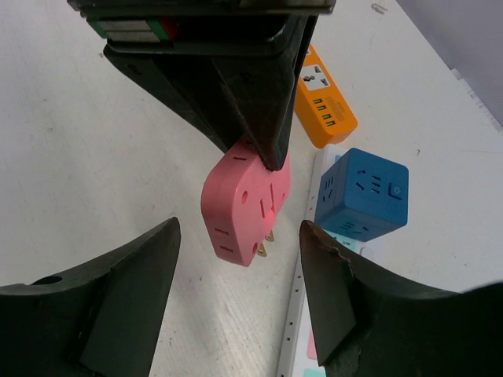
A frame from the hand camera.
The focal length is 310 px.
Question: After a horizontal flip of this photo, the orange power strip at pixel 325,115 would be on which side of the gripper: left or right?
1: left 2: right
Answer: 1: left

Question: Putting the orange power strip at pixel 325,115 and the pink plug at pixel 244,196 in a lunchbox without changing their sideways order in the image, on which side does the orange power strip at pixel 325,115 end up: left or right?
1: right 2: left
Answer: 1: right

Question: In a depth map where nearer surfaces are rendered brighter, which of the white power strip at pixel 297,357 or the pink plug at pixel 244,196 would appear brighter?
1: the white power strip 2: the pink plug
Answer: 2: the pink plug

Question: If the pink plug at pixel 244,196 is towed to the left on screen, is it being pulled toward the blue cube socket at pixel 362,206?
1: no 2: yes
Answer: 1: no

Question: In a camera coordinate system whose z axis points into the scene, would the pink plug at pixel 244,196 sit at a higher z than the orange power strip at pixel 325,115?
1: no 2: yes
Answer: 1: no

